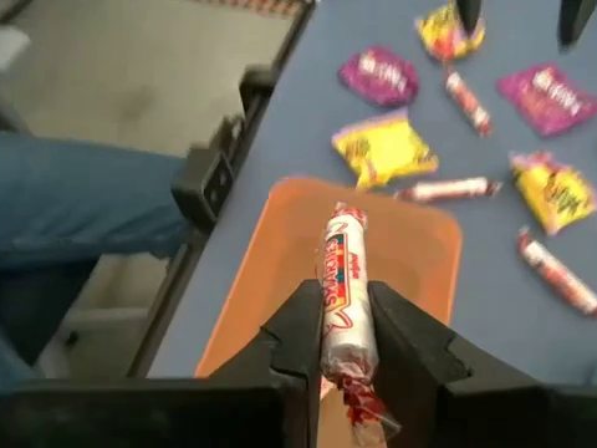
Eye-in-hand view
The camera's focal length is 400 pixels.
| the surface at (88, 212) camera range | 22.2 inches. |
| the surface at (368, 32) distance from lens | 17.7 inches. |
| the surface at (424, 289) depth (from camera) | 11.6 inches. |
| farther from viewpoint the surface at (149, 247) vs the surface at (392, 296) | The surface at (149, 247). |
| foreground pick, the surface at (156, 217) vs the surface at (554, 169) | The surface at (554, 169). |
| straight-line distance the surface at (156, 217) to the surface at (88, 212) | 3.6 inches. |
